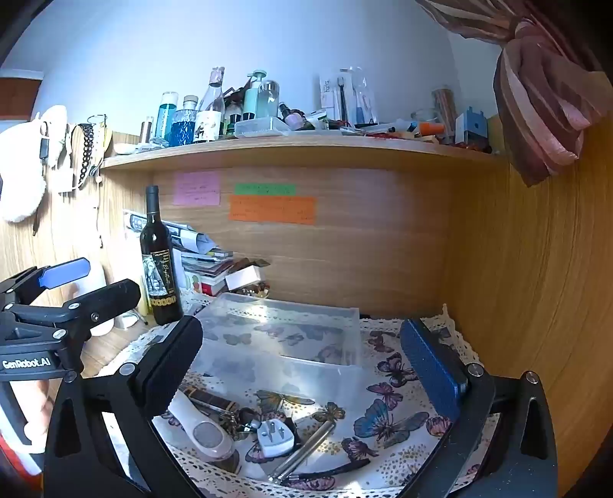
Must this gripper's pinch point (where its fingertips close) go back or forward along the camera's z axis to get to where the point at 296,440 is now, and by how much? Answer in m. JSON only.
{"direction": "forward", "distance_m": 0.079}

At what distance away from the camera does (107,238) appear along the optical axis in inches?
16.65

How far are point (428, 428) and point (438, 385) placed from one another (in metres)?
0.24

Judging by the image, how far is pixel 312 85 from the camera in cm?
46.3

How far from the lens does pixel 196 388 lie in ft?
0.90

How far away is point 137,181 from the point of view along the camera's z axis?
0.50 metres

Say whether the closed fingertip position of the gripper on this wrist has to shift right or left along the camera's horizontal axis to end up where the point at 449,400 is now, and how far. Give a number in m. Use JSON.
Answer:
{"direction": "right", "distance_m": 0.048}

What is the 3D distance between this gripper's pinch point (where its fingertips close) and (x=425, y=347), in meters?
0.07

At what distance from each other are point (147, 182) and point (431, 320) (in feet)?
2.60

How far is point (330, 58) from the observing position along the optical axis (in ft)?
1.43

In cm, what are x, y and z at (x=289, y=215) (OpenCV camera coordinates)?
(-2.4, -8.6, 52.7)

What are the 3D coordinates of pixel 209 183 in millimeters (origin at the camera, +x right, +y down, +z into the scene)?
(-226, -176, 540)

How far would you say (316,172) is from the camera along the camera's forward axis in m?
0.49

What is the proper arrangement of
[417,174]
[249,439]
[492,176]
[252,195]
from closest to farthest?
[249,439]
[492,176]
[417,174]
[252,195]

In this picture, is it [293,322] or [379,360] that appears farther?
[293,322]

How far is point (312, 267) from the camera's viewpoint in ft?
1.79

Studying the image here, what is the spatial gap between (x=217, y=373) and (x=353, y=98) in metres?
0.57

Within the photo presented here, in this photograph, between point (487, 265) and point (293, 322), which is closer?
point (487, 265)

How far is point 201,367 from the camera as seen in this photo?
31.6cm

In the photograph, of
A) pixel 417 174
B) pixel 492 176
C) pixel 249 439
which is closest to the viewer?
pixel 249 439

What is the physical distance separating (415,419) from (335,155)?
398 mm

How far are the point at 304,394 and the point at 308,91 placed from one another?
1.994 feet

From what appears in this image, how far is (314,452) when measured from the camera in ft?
0.63

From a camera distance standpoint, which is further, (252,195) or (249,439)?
(252,195)

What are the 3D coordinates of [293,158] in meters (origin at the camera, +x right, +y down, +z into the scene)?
(-0.012, -0.165, 0.383)

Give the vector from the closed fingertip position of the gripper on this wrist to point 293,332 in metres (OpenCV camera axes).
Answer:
(-0.014, 0.117, 0.318)

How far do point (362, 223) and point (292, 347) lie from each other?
296 millimetres
